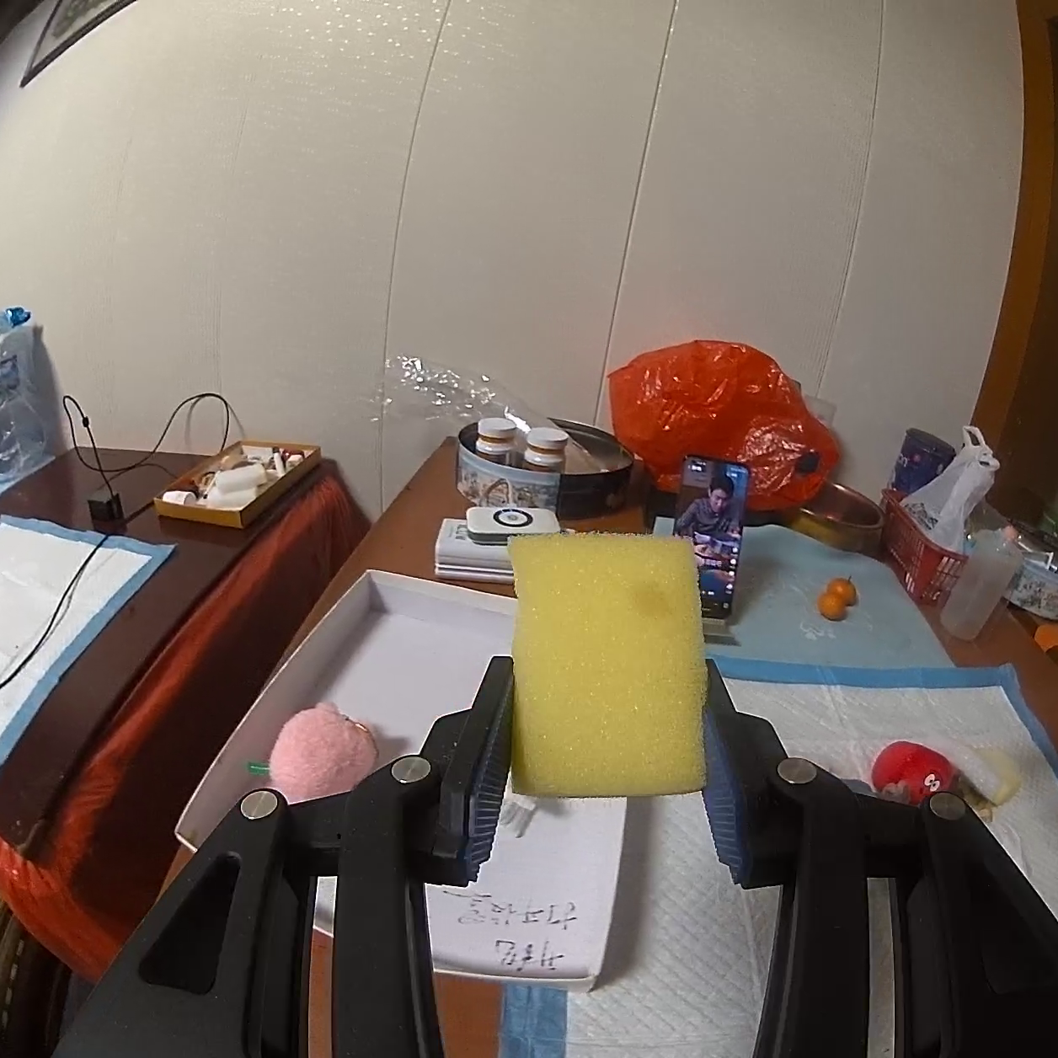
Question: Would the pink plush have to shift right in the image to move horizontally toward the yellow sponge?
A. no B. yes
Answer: B.

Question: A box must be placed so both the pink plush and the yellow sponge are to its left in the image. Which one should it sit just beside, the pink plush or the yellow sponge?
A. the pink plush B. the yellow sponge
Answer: B.

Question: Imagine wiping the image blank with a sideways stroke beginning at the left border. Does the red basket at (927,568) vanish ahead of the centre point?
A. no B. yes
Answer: A.

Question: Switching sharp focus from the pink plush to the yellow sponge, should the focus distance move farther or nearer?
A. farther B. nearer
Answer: B.

